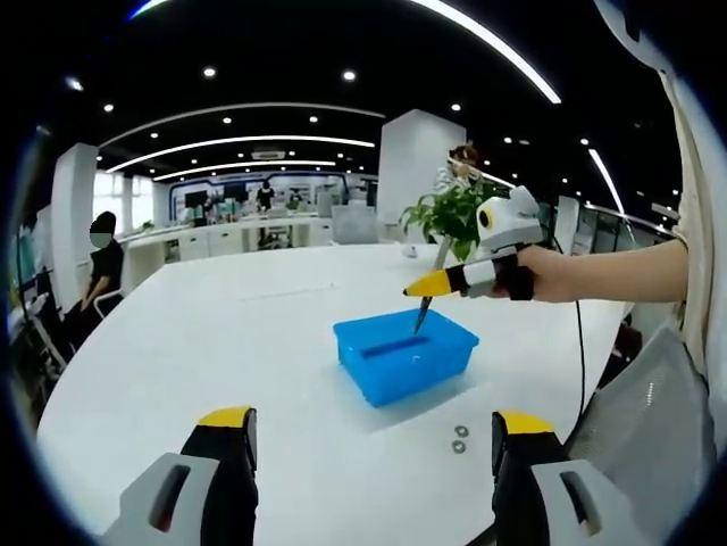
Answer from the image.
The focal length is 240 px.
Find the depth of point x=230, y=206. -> It's 429.7 cm away.
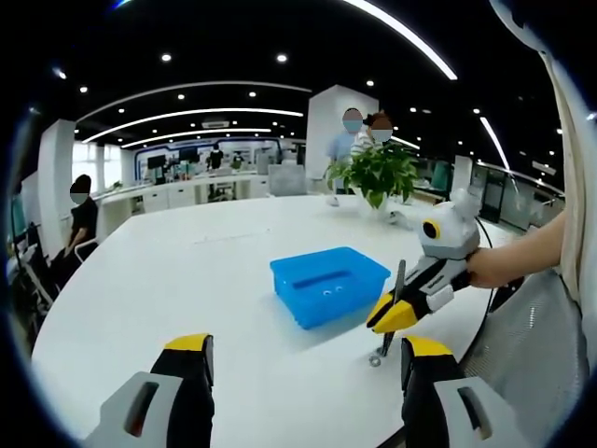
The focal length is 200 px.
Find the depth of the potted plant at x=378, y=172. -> It's 64.5 cm away.
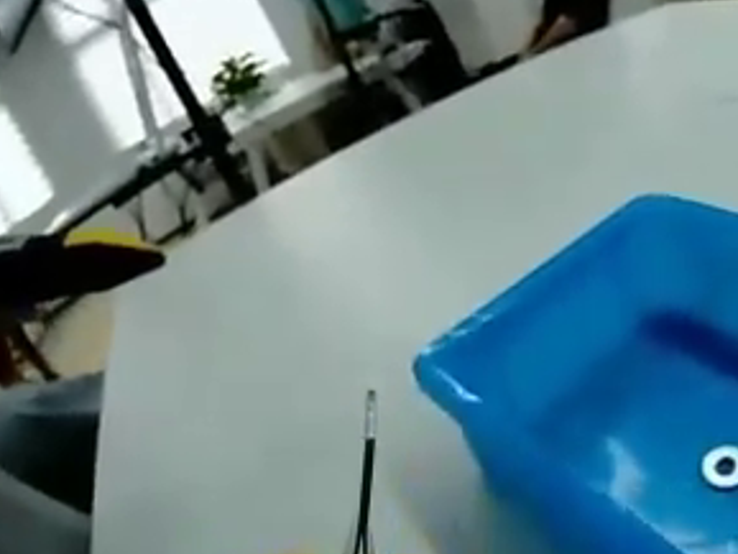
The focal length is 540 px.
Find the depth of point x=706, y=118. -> It's 35.8 cm away.
